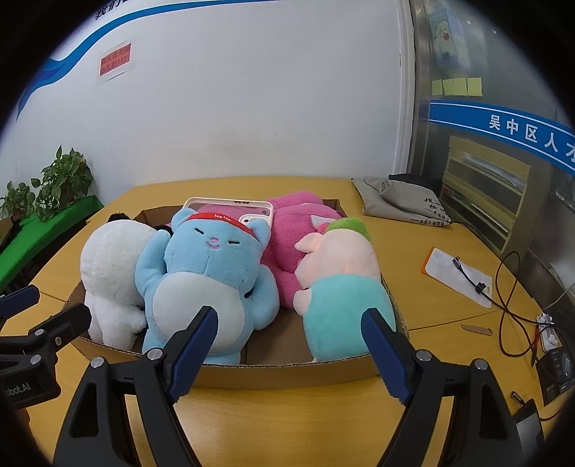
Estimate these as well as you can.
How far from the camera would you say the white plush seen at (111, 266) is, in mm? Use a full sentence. The camera sees the white plush seen at (111, 266) at a depth of 206 mm.
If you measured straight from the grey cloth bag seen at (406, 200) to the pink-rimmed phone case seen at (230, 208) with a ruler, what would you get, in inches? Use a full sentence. In the real scene, the grey cloth bag seen at (406, 200) and the pink-rimmed phone case seen at (230, 208) are separated by 21.2 in, point to point.
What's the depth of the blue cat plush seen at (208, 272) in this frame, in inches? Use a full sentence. The blue cat plush seen at (208, 272) lies at roughly 8.2 in from the camera.
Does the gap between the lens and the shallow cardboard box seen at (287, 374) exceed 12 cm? yes
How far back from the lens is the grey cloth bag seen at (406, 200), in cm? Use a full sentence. From the lens, the grey cloth bag seen at (406, 200) is about 60.5 cm away.
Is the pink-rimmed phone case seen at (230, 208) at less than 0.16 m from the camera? no
